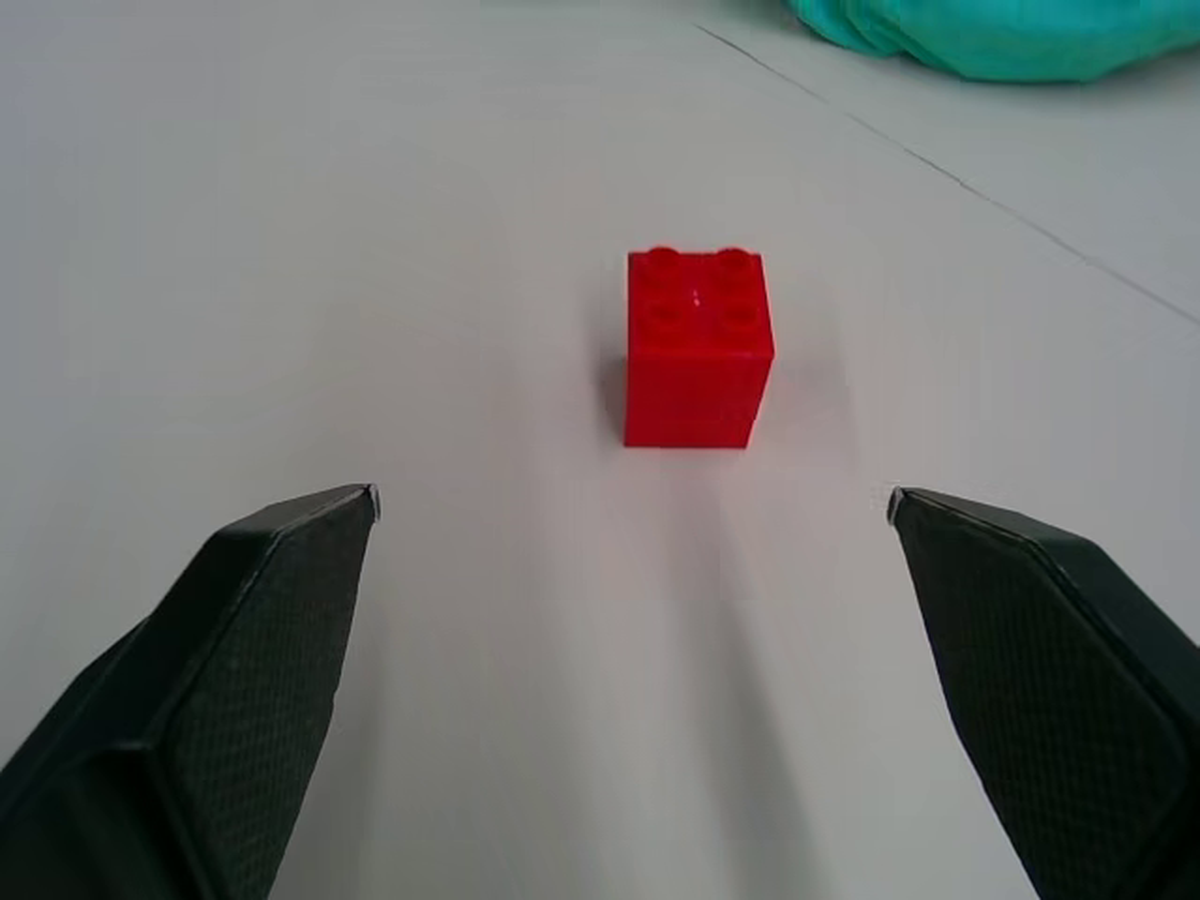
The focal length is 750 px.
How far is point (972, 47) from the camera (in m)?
0.268
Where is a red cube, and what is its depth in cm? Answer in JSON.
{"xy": [698, 347], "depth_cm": 15.7}
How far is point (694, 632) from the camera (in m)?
0.159
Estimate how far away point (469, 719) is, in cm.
14.6
